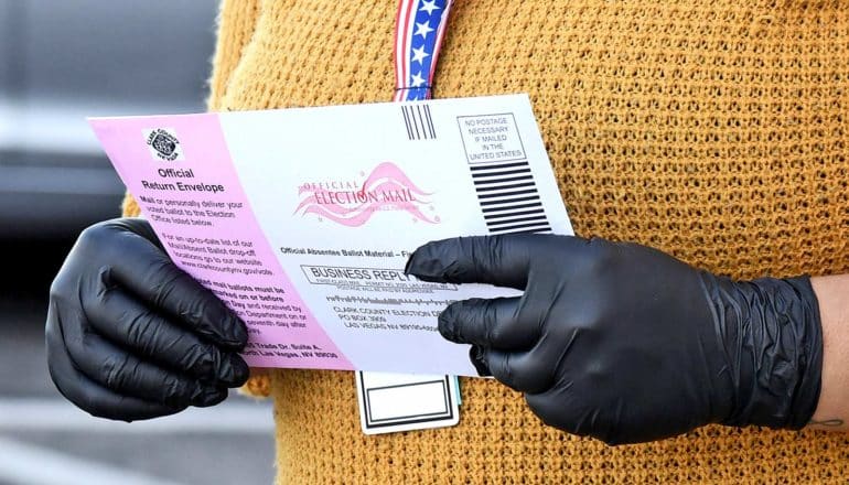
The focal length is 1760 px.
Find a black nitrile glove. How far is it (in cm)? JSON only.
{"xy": [632, 334], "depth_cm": 89.1}
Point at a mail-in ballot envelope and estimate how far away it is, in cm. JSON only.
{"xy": [337, 217], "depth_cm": 92.8}
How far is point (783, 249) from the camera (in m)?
0.96
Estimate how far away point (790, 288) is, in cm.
93.2
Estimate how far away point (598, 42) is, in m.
0.96
